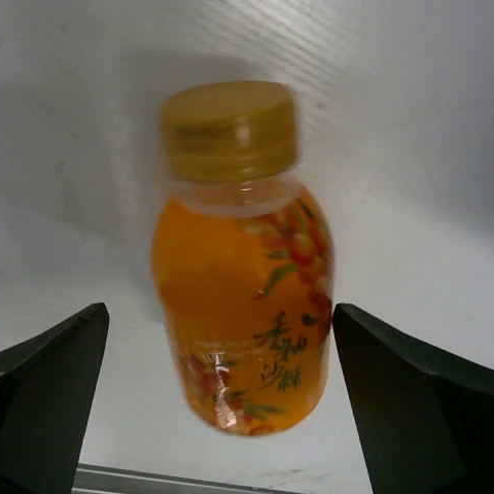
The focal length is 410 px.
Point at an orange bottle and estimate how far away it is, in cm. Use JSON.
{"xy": [243, 247], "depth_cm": 11.0}
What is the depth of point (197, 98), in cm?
12.0
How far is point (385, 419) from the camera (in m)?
0.102
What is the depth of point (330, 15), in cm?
13.0
